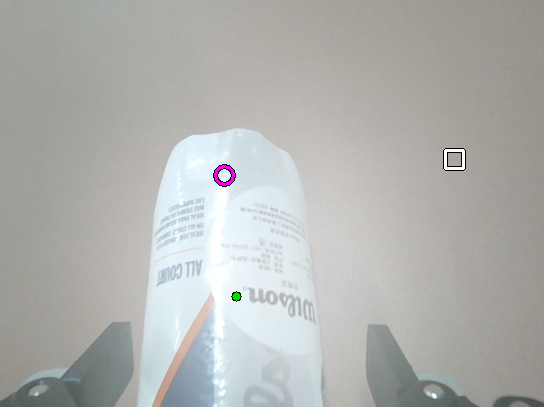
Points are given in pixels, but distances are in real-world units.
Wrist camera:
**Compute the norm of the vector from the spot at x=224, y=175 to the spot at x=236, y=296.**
5.3 cm

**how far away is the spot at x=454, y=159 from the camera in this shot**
23.2 cm

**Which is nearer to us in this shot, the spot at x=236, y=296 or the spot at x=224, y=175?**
the spot at x=236, y=296

